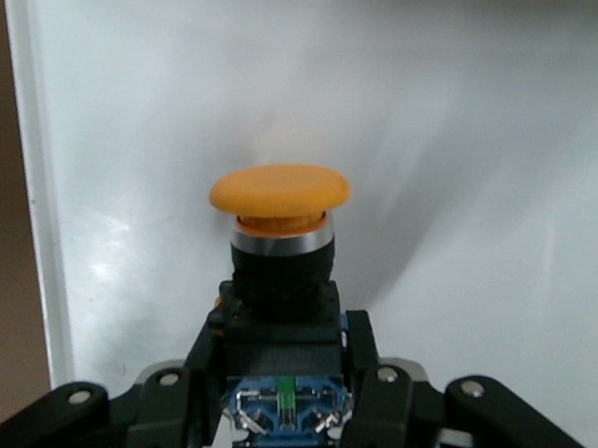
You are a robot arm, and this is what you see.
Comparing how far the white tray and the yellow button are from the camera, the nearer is the yellow button.
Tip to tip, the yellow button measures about 4.1 cm.
